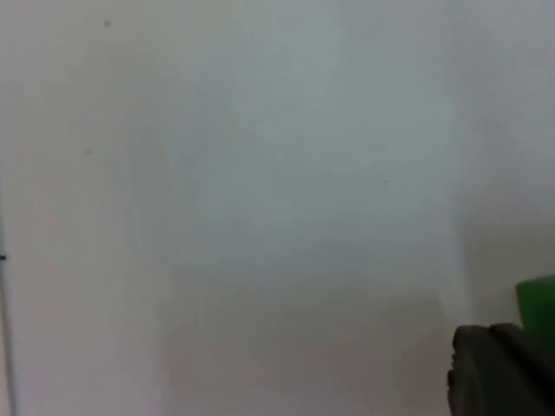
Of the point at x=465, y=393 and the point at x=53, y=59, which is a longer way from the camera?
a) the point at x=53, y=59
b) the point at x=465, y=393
a
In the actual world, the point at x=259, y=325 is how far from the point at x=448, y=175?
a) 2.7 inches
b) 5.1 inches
a
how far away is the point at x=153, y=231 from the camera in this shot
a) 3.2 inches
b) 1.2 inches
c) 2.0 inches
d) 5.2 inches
d
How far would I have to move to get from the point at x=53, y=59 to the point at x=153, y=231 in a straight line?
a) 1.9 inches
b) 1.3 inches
a
